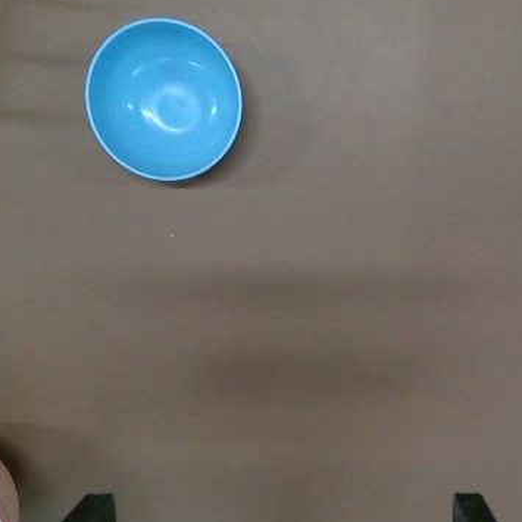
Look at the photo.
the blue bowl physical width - 13.5 cm
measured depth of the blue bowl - 52.3 cm
